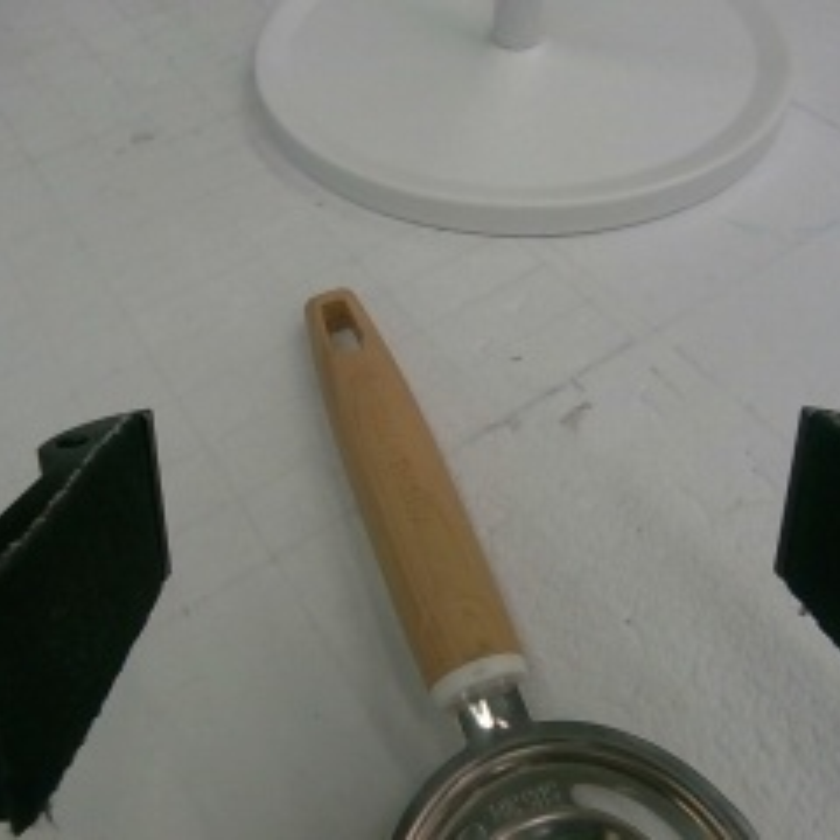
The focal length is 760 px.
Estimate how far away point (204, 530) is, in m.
0.189
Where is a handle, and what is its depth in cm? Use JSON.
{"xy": [432, 558], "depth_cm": 16.1}
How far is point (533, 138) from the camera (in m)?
0.256
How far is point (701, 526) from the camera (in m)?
0.182
